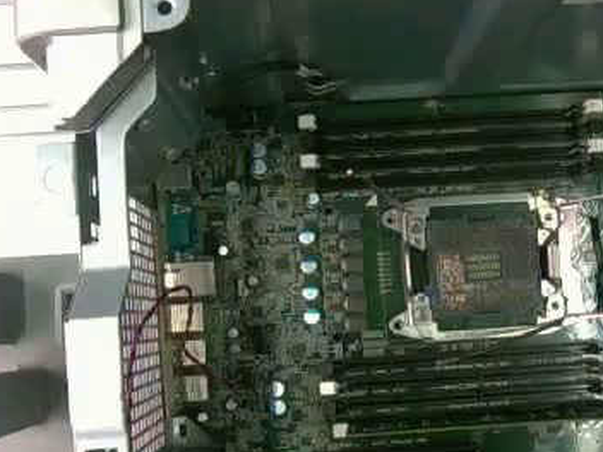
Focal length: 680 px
The camera sees the socket seen at (473, 271) at a depth of 35 centimeters.
Measured point to point, the point at (458, 14) and the socket seen at (473, 271) are 14 centimeters apart.
The point at (59, 100) sits 22 centimeters from the camera.
Of the point at (300, 437) and the point at (458, 14), the more distant from the viewpoint is the point at (300, 437).
